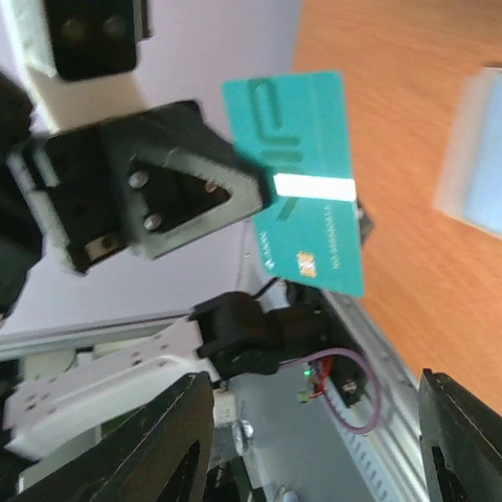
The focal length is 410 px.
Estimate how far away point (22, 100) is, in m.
0.220
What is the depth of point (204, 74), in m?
0.582
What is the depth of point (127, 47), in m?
0.190
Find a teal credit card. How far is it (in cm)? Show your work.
Position in the image: (287, 119)
Edges: (281, 77), (307, 284)
Apparent size = √((307 − 281)² + (284 − 77)²) = 209 px
Physical size ≈ 8.1 cm
Depth = focal length × physical size ÷ apparent size = 410 × 8.1 ÷ 209 = 15.9 cm
